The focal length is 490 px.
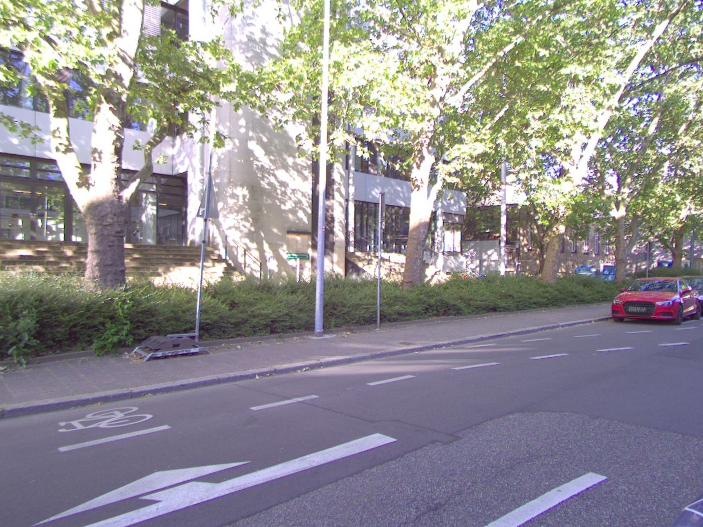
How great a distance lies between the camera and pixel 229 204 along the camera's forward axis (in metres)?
18.7

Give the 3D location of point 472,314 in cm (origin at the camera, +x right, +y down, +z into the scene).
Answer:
(359, 146, 1499)

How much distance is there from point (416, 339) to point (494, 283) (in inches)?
340

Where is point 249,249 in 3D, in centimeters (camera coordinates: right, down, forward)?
(-404, -54, 1892)

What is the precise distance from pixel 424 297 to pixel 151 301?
773cm

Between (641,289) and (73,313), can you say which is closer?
(73,313)

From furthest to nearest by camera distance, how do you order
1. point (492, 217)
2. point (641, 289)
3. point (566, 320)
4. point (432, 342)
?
point (492, 217) → point (641, 289) → point (566, 320) → point (432, 342)

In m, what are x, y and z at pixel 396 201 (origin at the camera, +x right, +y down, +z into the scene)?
(2.91, -3.92, 32.48)

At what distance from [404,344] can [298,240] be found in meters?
11.4

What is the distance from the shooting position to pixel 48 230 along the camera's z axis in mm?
21019

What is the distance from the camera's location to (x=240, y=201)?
61.7ft

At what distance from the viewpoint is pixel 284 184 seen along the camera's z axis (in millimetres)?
20047

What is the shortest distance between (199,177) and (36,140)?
8.10m

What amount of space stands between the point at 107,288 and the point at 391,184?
2571cm

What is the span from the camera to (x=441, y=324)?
12.9m

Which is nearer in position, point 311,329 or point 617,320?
point 311,329

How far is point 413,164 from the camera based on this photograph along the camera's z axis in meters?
14.1

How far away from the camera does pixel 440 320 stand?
13611mm

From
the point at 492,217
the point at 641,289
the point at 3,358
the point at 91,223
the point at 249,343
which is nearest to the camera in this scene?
the point at 3,358

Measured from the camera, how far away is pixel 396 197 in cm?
3248

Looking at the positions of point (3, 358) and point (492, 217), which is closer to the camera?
point (3, 358)

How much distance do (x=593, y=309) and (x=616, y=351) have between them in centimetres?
1008

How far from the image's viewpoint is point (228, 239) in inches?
737
